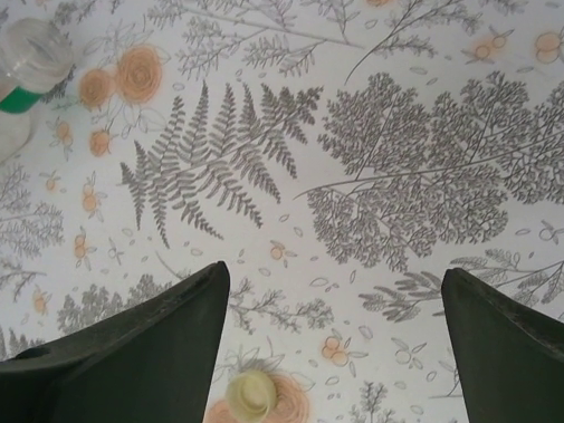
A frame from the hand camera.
the bottle at column 30, row 58 lateral position vs fingertips ... left: 0.20 metres
the yellowish cap lateral offset ... left: 0.05 metres
depth at the bottle at column 30, row 58 ... 0.28 metres
the yellowish cap distance along gripper axis ... 0.01 metres
